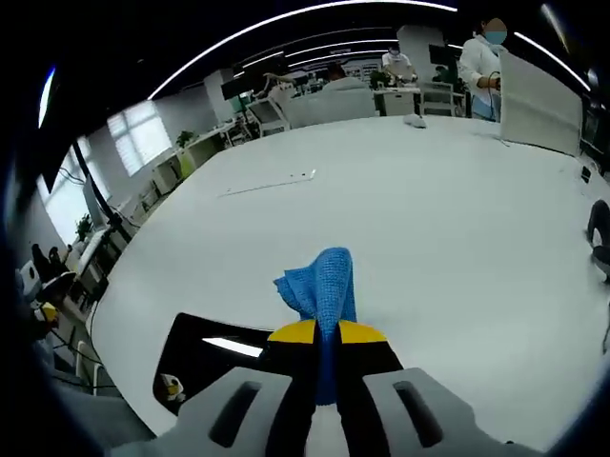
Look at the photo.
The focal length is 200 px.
I want the one farther from the camera, the point at [261, 276] or the point at [437, 174].
(A) the point at [437, 174]
(B) the point at [261, 276]
(A)
Does the point at [316, 232] sit beyond the 260 mm mark from the camera?
(A) Yes
(B) No
(A)
Let me know the depth of the point at [418, 112].
(A) 3205 mm
(B) 2146 mm
(B)
Let me know the depth of the point at [388, 258].
(A) 138 mm
(B) 251 mm
(C) 76 mm
(B)
Compute the norm of the vector from the point at [316, 232] to the point at [437, 174].
(A) 571 mm
(B) 153 mm
(C) 296 mm
(D) 1101 mm
(C)
